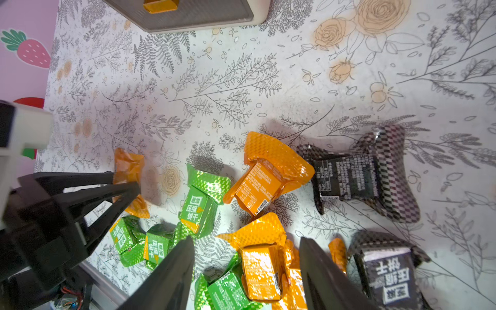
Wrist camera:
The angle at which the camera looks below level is 66°.
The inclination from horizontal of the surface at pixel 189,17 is 82°.
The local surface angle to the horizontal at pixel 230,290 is 2°.
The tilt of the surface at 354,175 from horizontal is 1°.
